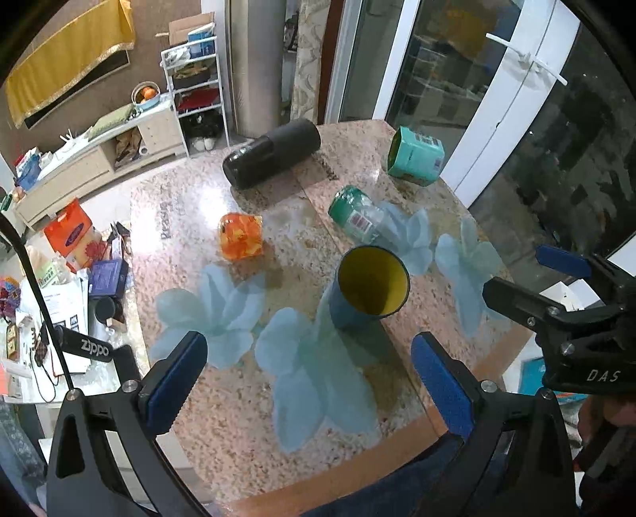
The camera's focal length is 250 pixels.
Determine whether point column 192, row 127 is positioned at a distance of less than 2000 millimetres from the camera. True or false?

True

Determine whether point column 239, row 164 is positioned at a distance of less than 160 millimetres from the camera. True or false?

False

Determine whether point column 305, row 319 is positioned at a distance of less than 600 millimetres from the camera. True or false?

True

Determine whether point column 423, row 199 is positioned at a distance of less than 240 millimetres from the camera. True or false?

False

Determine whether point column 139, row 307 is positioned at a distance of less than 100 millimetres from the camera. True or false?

False

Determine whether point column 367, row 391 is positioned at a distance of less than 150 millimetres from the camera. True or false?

False

